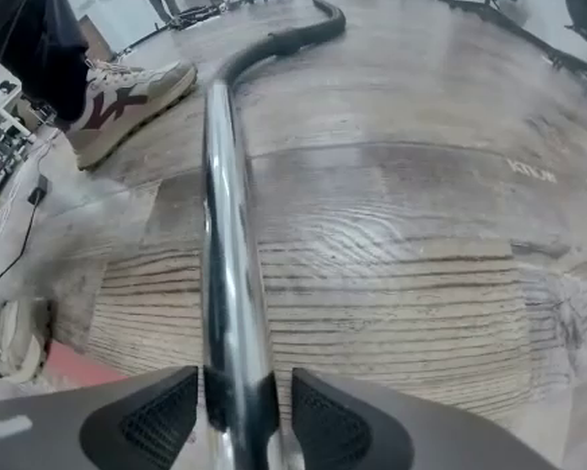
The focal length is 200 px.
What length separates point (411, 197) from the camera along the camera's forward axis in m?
0.15

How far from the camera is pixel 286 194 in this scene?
165 mm

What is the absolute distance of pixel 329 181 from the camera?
0.545 feet

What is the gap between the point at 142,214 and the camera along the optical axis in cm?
18.7

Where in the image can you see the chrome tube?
(226, 245)

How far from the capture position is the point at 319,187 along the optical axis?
0.16 meters
